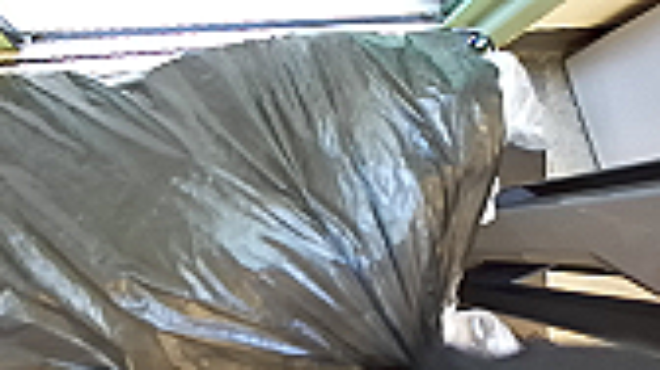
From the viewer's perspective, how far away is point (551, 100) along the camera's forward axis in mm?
1022

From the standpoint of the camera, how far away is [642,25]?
39.42 inches

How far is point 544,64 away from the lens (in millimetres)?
1029

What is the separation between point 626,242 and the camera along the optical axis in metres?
0.20

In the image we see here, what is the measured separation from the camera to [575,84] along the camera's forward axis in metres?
1.01

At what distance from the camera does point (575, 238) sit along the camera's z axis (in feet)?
0.70
